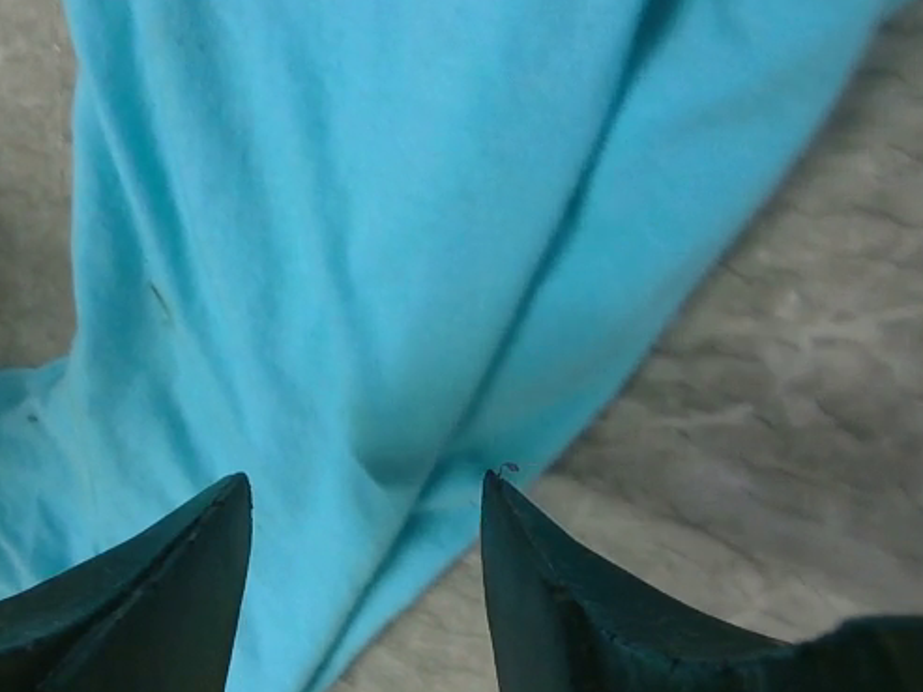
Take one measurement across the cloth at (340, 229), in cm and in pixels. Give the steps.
Actual span ~ 13.7 cm
Opposite edges: (68, 14), (586, 424)
Span in the image = sqrt((586 - 68)**2 + (424 - 14)**2) = 661 px
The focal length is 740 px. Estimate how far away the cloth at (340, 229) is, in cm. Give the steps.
Depth = focal length * actual span / span in the image = 740 * 13.7 / 661 = 15.3 cm
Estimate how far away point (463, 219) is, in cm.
13.6
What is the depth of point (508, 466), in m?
0.169
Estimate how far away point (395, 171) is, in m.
0.140
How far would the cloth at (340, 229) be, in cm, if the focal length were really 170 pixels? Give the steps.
Depth = focal length * actual span / span in the image = 170 * 13.7 / 661 = 3.5 cm
